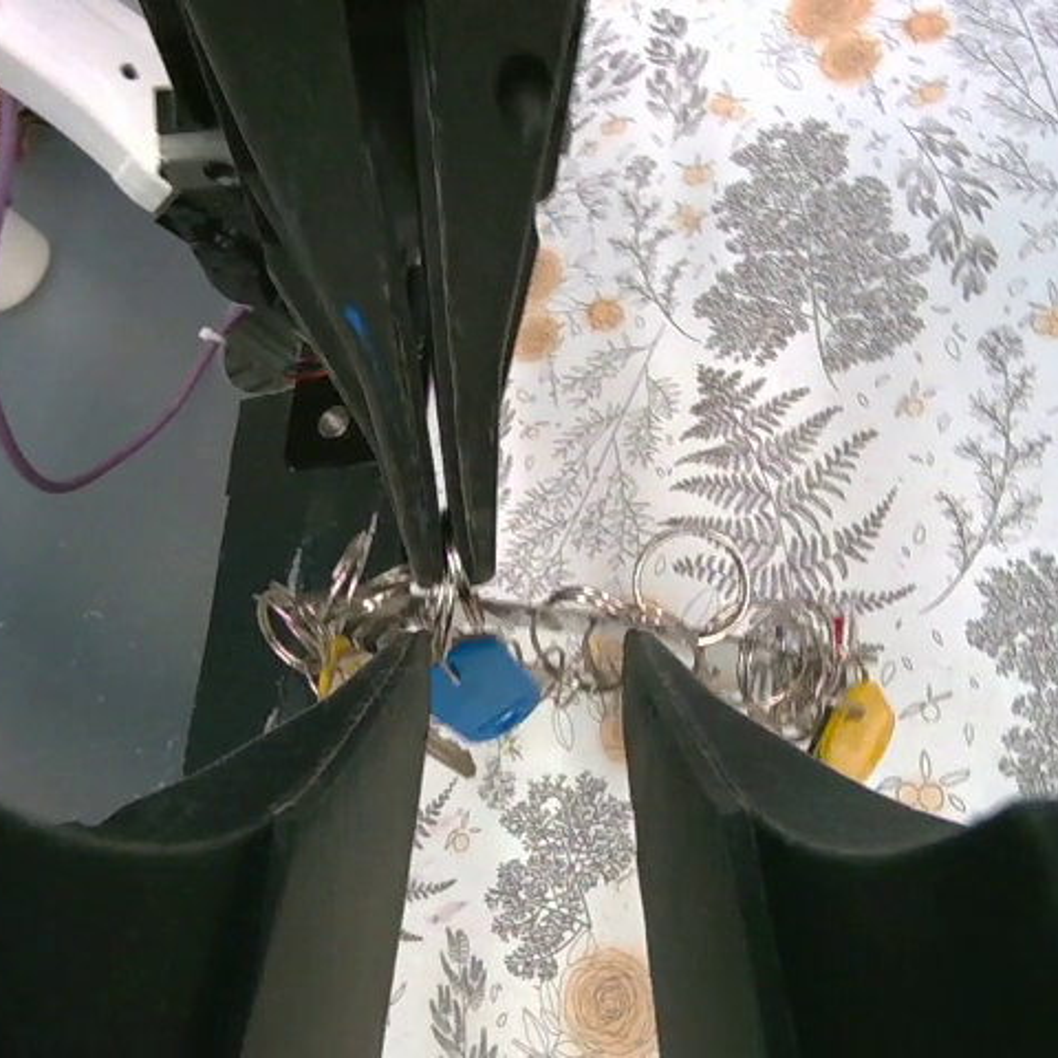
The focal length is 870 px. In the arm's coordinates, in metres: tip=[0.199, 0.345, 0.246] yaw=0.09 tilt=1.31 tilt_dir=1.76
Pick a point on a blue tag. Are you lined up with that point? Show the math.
Blue tag: pixel (483, 693)
Going straight down, the gripper lands at: (735, 806)
Gap right in the image ≈ -0.017 m
Gap up in the image ≈ -0.001 m
Image right, in the arm's axes = (cos(yaw), sin(yaw)) = (cos(0.09), sin(0.09)) = (0.996, 0.090)
Image up, in the arm's axes = (-sin(yaw), cos(yaw)) = (-0.090, 0.996)
Move = gap right * image right + gap up * image up = -0.017 * (0.996, 0.090) + (-0.001) * (-0.090, 0.996) = (-0.017, -0.003) m
Target = tip + move = (0.199, 0.345) + (-0.017, -0.003) = (0.182, 0.342) m
Length of the move = sqrt((-0.017)^2 + (-0.003)^2) = 0.017 m
Lined up (within 0.02 m)? 0.017 < 0.02, so yes
